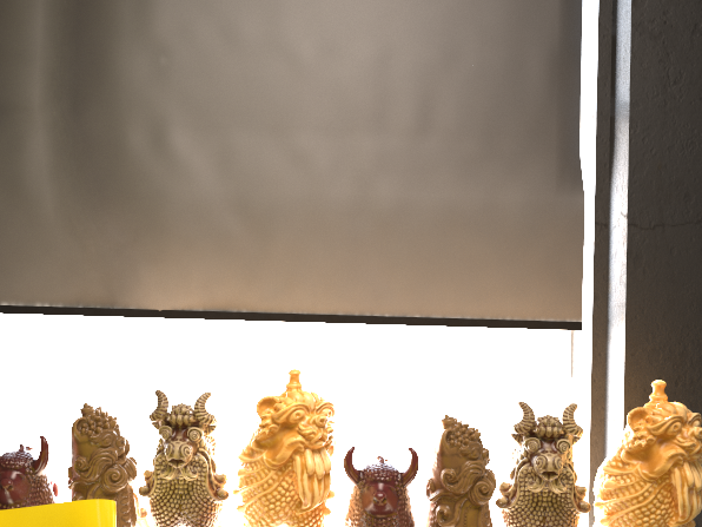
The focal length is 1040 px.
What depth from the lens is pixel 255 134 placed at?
12.1 ft

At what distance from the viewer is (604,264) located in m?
3.75

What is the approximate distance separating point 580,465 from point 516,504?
0.81 m

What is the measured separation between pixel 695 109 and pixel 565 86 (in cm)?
45

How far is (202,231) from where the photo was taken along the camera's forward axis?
12.0 ft

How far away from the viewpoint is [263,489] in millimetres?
2999

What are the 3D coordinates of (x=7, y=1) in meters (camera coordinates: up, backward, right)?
(0.94, -3.68, -1.24)

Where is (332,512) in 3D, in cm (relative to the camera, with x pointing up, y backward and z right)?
(-94, -396, -7)

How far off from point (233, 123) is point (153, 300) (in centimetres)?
69

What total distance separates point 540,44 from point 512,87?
183 mm

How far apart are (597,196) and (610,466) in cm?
106

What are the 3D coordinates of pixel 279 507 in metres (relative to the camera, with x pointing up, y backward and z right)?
(-0.70, -3.00, -0.21)

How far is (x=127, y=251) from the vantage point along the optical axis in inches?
144

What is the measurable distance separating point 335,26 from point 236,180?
2.15 feet

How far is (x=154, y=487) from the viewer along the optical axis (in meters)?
3.06

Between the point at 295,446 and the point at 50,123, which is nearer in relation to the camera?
the point at 295,446

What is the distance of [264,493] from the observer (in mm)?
2997

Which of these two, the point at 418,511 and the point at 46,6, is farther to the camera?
the point at 418,511

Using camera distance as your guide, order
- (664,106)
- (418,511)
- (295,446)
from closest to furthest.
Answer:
(295,446) → (664,106) → (418,511)

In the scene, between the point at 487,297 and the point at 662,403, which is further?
the point at 487,297

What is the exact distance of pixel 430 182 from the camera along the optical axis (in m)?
3.72

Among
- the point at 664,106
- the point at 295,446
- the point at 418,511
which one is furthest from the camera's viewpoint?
the point at 418,511

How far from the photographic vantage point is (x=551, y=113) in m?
3.76
